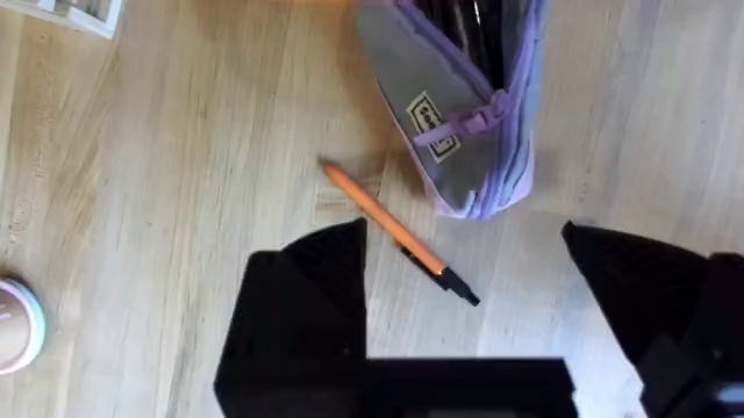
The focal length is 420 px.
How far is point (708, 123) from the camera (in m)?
0.280
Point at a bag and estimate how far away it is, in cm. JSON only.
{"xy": [463, 110], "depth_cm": 23.4}
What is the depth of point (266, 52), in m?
0.322
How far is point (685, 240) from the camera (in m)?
0.286
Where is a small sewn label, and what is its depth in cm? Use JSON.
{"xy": [422, 110], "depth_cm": 25.9}
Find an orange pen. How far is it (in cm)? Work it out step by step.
Pixel: (414, 249)
Opposite edges: (319, 162), (475, 304)
Apparent size = sqrt((475 - 319)^2 + (304 - 162)^2) = 211 px
Actual size ≈ 15.4 cm
Distance from the camera = focal length * actual size / apparent size = 420 * 15.4 / 211 = 30.7 cm
